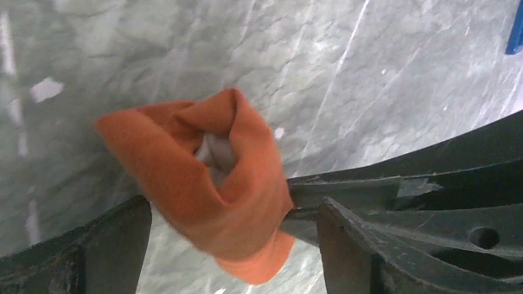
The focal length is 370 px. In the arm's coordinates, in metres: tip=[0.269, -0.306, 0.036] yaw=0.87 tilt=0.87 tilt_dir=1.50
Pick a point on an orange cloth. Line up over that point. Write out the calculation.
Orange cloth: at (229, 216)
Where the gripper would land: (192, 180)
Error right in the picture ~ -0.018 m, after correcting for the viewing angle (in raw pixels, the point is right of the landing spot)
Error up in the picture ~ 0.011 m, after correcting for the viewing angle (in raw pixels, the point is below the landing spot)
Picture right, in the arm's axes = (cos(yaw), sin(yaw)) = (cos(0.87), sin(0.87)) = (0.645, 0.764)
Picture up, in the arm's axes = (-sin(yaw), cos(yaw)) = (-0.764, 0.645)
Move = error right * picture right + error up * picture up = -0.018 * (0.645, 0.764) + 0.011 * (-0.764, 0.645) = (-0.020, -0.007) m
Target = tip + move = (0.269, -0.306) + (-0.020, -0.007) = (0.249, -0.313) m
Distance to move = sqrt((-0.020)**2 + (-0.007)**2) = 0.021 m
Lined up before the move (within 0.02 m)? 0.021 >= 0.02, so no
